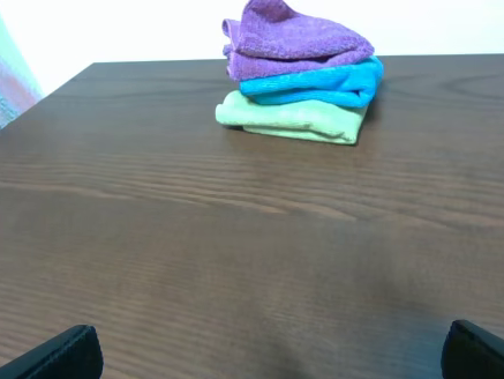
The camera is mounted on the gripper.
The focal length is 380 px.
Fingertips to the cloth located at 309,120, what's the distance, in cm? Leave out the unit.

31.8

